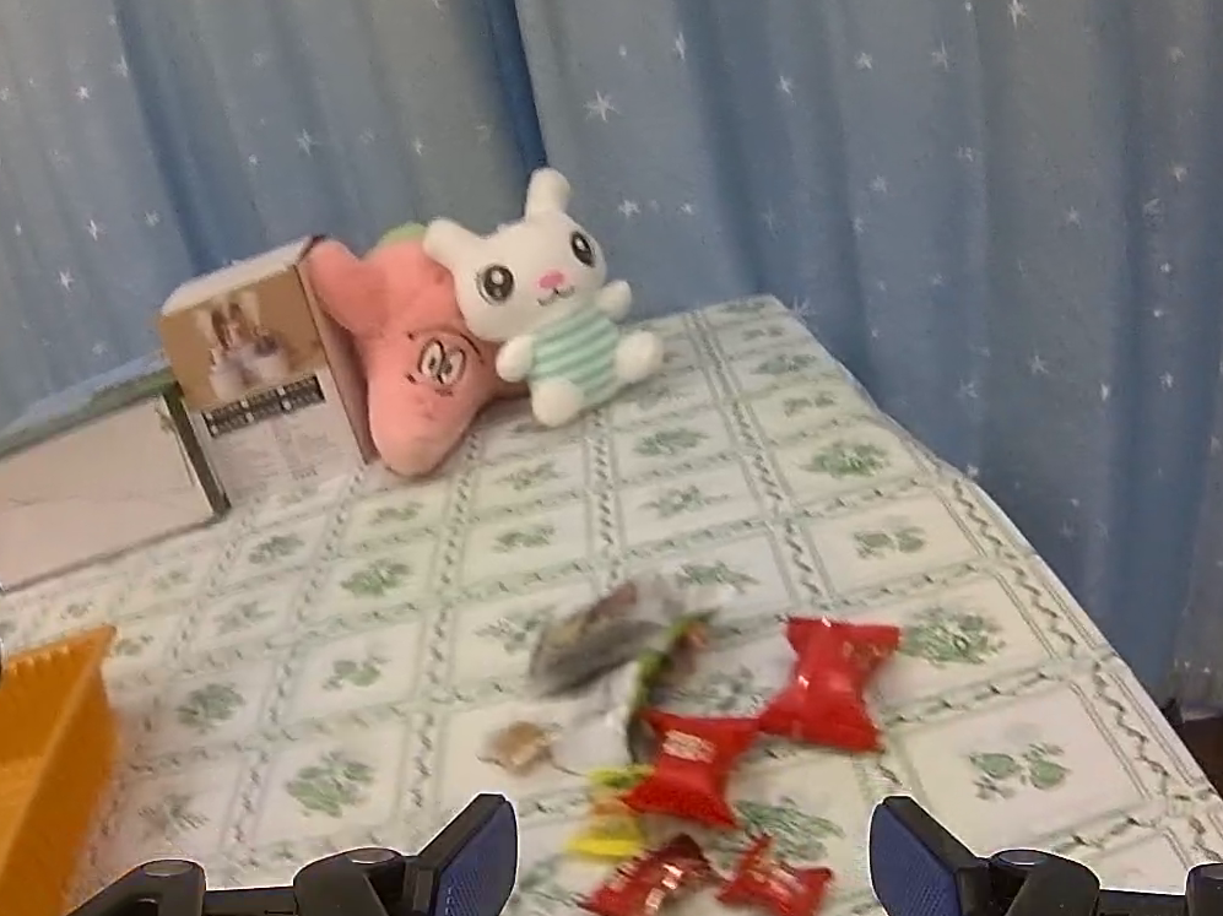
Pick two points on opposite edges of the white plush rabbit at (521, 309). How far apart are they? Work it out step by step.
Actual size ≈ 11.2 cm
Endpoints: (476, 336), (603, 262)
Size in the image = sqrt((603 - 476)^2 + (336 - 262)^2) = 147 px
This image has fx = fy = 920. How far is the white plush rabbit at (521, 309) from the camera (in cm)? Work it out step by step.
Distance = focal length * actual size / size in the image = 920 * 11.2 / 147 = 70.1 cm
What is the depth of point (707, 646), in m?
0.453
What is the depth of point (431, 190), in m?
0.798
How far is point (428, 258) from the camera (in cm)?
67.8
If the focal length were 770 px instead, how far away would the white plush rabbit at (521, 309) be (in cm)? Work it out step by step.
Distance = focal length * actual size / size in the image = 770 * 11.2 / 147 = 58.7 cm
